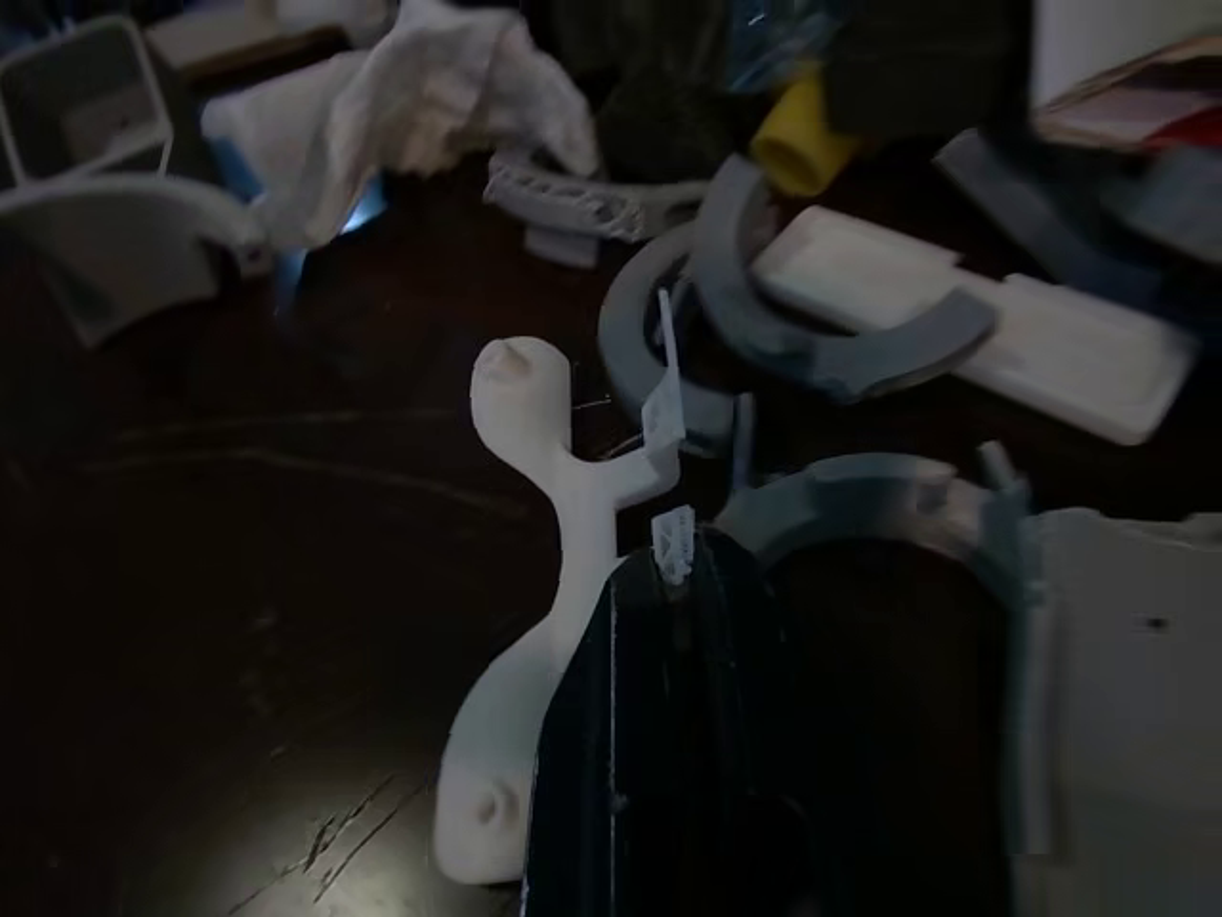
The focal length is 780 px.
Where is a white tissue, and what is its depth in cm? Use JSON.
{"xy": [455, 85], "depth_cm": 19.8}
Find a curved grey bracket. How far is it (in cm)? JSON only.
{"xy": [860, 367], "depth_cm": 12.6}
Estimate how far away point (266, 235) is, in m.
0.194
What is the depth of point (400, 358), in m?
0.185
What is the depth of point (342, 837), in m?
0.114
